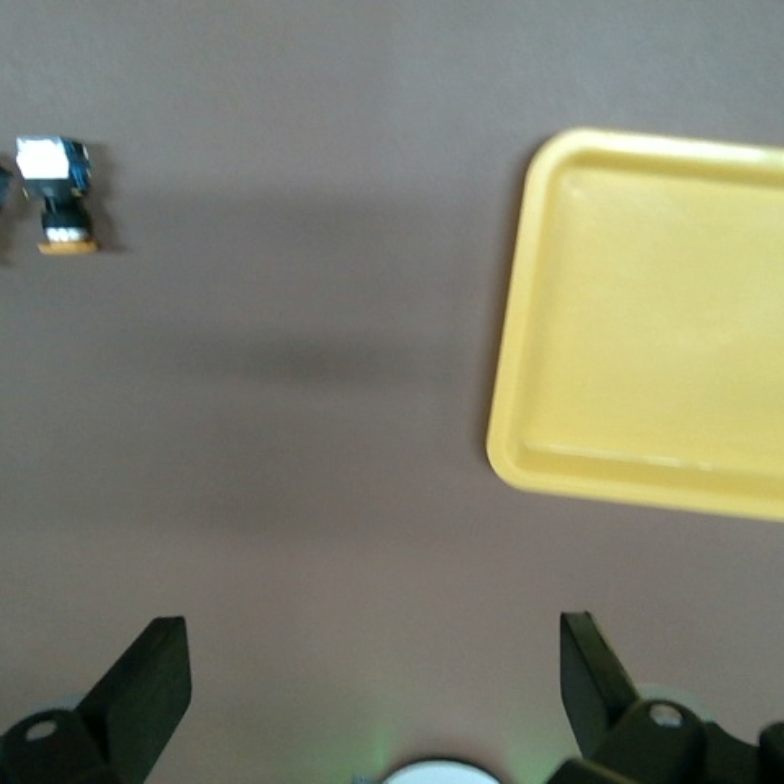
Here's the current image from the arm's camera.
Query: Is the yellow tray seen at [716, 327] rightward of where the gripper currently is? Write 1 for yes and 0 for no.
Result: 1
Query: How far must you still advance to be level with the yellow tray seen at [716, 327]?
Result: Approx. 30.9 centimeters
